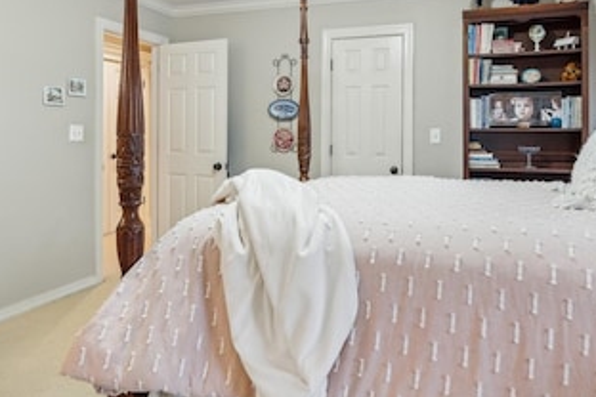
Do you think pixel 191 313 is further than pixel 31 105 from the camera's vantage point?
No

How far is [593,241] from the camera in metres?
1.17

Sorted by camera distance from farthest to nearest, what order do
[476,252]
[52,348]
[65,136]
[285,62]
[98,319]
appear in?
[285,62]
[65,136]
[52,348]
[98,319]
[476,252]

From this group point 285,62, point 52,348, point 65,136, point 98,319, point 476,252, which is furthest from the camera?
point 285,62

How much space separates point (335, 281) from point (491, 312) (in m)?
0.36

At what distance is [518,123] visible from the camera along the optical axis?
12.3 ft

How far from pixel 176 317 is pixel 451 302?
0.71 m

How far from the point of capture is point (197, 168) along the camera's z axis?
459cm

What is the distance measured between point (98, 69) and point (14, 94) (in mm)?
772

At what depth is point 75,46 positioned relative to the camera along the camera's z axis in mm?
3610

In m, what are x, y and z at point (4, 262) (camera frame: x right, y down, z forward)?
(-1.91, 0.39, 3.28)

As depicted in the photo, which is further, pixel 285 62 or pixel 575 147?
pixel 285 62

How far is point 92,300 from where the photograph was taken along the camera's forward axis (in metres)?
3.70

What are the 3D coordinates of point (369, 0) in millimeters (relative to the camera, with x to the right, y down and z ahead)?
(632, -1756, 4156)

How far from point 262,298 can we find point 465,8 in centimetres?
353

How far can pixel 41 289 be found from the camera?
3.58 metres

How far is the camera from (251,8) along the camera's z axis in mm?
4491

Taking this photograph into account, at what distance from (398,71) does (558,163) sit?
1.46 meters

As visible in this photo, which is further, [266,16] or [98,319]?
[266,16]

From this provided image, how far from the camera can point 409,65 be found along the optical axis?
13.4ft

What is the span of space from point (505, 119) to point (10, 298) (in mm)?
3763

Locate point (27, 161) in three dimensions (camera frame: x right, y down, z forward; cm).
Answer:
(-185, -27, 337)

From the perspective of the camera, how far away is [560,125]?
3649 mm
